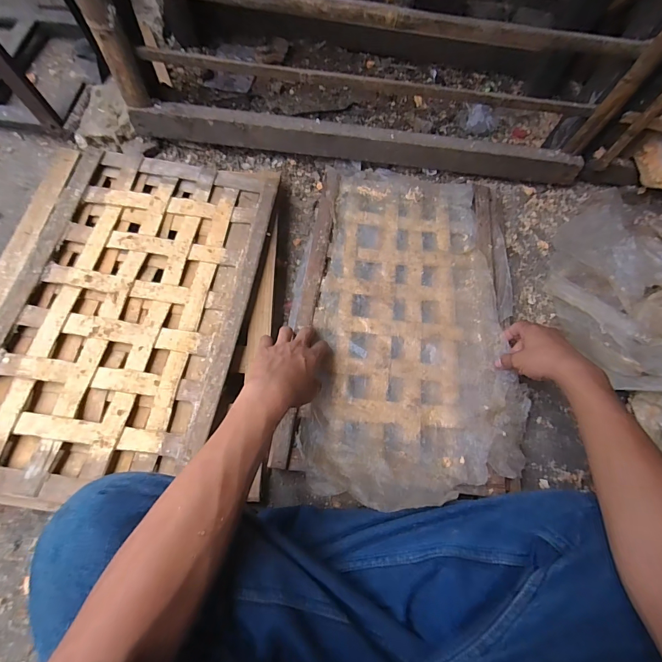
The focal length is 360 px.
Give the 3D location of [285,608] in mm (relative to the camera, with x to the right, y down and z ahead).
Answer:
(-41, 246, 323)

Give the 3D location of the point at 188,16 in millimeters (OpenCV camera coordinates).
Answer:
(-304, -669, 776)

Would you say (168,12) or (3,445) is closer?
(3,445)

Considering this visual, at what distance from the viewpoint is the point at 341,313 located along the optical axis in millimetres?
587

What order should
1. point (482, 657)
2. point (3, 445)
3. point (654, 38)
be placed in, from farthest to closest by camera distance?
point (654, 38)
point (3, 445)
point (482, 657)

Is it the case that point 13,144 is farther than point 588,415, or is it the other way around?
point 13,144

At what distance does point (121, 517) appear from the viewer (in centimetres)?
29.1

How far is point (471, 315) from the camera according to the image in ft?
1.951

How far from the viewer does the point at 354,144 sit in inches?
26.47

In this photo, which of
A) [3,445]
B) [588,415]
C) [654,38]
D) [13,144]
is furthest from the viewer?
[13,144]

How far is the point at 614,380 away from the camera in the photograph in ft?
1.839

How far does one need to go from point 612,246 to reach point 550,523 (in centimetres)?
53.9

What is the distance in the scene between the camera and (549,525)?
0.352 metres

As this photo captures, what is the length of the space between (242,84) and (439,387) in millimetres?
743

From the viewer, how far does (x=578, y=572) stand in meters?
0.320

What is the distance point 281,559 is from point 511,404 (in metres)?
0.374

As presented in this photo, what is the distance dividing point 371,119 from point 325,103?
0.346 feet

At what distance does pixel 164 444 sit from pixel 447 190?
25.07 inches

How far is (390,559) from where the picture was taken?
39.4 cm

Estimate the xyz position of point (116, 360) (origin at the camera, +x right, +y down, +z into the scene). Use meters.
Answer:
(-0.303, 0.042, 0.515)

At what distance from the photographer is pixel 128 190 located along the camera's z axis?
0.621 m

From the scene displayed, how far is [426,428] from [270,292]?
31.2 cm
